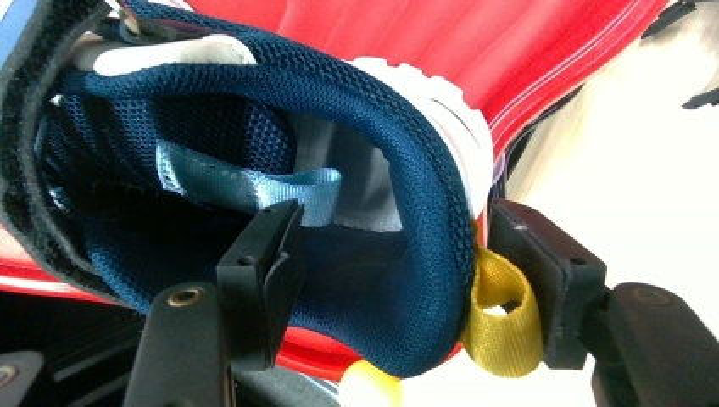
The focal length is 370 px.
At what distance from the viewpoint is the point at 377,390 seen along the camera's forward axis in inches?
6.85

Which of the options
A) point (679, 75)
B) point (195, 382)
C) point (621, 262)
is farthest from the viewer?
point (621, 262)

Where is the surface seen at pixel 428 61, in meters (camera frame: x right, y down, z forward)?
(0.030, -0.062, 0.161)

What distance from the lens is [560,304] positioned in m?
0.071

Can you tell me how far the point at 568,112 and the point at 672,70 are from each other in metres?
0.099

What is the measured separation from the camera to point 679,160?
1.269 feet

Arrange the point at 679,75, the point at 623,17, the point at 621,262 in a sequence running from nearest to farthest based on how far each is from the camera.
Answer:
the point at 623,17 < the point at 679,75 < the point at 621,262

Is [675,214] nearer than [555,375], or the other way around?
[675,214]

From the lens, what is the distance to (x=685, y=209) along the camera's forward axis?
1.284 ft

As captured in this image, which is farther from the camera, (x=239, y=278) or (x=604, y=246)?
(x=604, y=246)

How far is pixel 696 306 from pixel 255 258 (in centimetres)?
52.0

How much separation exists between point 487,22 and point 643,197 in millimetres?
369

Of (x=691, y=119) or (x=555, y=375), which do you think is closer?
(x=691, y=119)

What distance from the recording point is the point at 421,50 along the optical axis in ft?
0.522

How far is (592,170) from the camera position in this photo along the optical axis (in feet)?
1.373

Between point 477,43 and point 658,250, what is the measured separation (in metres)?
0.397

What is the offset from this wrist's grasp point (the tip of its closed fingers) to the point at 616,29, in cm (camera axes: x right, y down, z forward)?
(9.1, -7.6, 2.9)

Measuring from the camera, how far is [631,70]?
0.390 metres

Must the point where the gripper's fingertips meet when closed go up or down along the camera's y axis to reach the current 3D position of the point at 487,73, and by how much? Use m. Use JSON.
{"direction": "up", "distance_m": 0.063}

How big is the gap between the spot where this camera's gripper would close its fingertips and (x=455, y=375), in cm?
49.1

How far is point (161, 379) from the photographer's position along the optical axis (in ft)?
0.168

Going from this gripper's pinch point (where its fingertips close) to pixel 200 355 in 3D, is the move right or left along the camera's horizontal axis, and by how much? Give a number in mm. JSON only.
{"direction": "left", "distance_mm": 34}

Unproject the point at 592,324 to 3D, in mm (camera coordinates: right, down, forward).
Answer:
(45, 23, 70)

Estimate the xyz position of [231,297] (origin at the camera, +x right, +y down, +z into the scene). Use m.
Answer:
(-0.025, 0.018, 0.071)

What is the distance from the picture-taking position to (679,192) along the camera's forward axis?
39.1 centimetres

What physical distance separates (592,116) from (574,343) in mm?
420
